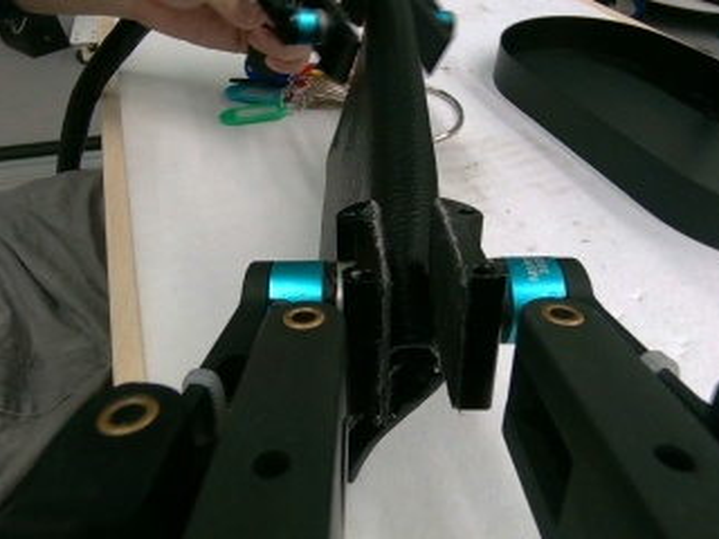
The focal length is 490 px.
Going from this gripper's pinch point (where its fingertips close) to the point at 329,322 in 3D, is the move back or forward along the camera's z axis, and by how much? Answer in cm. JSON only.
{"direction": "back", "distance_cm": 3.9}

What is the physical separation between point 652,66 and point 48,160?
4.681ft

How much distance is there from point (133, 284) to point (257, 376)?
194 mm

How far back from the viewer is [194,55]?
41.5 cm

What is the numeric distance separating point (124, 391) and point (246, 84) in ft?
1.12

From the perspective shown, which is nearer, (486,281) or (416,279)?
(486,281)

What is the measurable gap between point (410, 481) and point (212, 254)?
0.473 feet

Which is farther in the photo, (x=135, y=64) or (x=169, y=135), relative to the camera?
(x=135, y=64)

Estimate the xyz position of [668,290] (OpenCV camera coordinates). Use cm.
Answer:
(15.2, 1.1, 23.7)

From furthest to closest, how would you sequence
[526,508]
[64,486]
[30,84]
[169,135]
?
[30,84] → [169,135] → [526,508] → [64,486]

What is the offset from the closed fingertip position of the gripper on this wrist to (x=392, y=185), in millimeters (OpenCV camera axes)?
(-2, -29, 16)

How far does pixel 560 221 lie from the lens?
0.27 metres

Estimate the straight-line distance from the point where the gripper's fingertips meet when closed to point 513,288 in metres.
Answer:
0.03

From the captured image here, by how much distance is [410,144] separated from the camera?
14.3 cm

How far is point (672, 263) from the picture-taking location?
0.25 metres

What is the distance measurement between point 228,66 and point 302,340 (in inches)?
15.38

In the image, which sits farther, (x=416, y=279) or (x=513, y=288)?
(x=416, y=279)

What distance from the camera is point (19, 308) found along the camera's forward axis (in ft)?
1.07

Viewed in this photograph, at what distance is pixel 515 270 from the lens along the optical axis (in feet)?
0.29

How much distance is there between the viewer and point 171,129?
0.33 metres

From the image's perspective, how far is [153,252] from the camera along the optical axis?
0.25 meters

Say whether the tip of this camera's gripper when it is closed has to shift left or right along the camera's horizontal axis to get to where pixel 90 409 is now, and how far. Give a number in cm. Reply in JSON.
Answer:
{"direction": "left", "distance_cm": 4.2}

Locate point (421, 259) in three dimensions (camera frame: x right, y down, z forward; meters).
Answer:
(0.014, -0.002, 0.109)

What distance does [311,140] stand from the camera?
324 mm

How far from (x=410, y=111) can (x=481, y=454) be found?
0.12 m

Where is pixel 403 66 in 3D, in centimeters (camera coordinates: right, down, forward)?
(1.6, -7.4, 17.7)

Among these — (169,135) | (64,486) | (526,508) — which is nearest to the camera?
(64,486)
